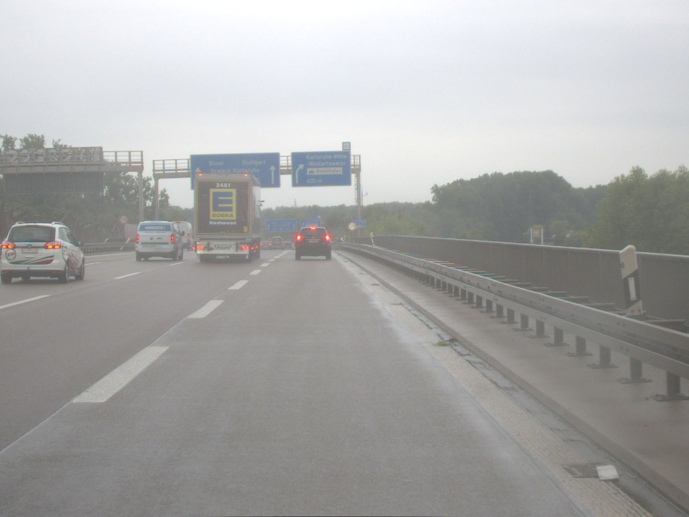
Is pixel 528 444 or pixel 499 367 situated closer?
pixel 528 444

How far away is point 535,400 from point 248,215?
172 ft

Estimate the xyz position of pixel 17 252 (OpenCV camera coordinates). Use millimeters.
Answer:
(-8477, -149, 38109)

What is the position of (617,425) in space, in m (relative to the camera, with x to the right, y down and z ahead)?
(2.00, 1.21, 10.85)

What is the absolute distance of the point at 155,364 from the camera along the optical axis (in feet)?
53.9

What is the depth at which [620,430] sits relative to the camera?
10.3 metres

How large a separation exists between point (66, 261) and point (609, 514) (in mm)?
31628

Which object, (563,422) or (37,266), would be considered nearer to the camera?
(563,422)

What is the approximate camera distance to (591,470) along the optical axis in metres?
9.34

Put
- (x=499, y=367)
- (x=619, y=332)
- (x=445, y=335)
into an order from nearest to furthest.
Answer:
(x=619, y=332)
(x=499, y=367)
(x=445, y=335)

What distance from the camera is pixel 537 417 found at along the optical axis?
470 inches

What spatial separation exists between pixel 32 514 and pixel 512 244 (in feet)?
71.1

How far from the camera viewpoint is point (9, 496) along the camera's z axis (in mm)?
8487

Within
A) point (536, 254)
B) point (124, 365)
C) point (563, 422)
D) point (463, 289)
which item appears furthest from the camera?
point (463, 289)

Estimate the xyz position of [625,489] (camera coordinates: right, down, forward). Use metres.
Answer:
(1.63, 1.33, 8.61)

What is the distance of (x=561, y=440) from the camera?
10.6 metres

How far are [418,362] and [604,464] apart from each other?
7.28 metres

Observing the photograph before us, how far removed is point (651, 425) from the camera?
11.4m

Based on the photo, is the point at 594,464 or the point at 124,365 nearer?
the point at 594,464

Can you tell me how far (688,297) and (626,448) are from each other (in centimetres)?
569

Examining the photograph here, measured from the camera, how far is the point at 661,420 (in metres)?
10.9

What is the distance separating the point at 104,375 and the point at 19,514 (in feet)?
23.2

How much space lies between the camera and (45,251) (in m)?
38.2
